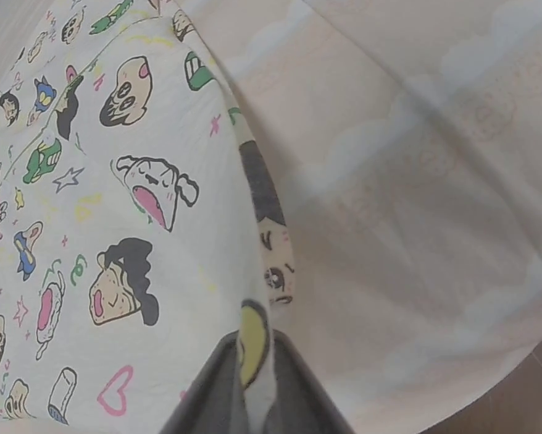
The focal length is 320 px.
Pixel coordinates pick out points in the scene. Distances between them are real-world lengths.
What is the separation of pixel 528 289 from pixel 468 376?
0.041m

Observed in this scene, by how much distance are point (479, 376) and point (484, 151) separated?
0.287 feet

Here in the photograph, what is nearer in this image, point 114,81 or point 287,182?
point 287,182

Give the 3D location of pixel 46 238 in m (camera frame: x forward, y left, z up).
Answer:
(0.192, 0.153, -0.020)

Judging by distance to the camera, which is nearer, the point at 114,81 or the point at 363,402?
the point at 363,402

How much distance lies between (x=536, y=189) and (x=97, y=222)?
0.664 ft

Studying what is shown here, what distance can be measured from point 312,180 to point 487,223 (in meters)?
0.064

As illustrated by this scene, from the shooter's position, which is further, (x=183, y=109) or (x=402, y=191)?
(x=183, y=109)

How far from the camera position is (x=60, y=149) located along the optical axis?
20.1 cm

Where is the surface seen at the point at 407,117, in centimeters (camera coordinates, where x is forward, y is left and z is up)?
(10.9, -5.0, 3.5)

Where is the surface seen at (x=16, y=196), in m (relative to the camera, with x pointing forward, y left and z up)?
(0.227, 0.218, 0.010)

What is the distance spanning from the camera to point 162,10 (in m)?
0.185

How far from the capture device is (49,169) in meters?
0.204

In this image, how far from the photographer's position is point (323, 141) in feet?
0.400

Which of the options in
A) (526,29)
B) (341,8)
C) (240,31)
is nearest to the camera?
(526,29)

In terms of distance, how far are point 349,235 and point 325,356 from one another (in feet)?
0.149

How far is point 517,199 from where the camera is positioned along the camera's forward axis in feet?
0.307

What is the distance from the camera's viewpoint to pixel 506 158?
94mm

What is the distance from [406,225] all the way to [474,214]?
0.023 m

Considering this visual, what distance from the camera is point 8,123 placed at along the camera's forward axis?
0.899 ft

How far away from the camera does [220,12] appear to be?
0.533 ft

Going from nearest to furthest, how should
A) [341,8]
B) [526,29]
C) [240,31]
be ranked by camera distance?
[526,29] → [341,8] → [240,31]

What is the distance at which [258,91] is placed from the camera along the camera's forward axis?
5.44 inches
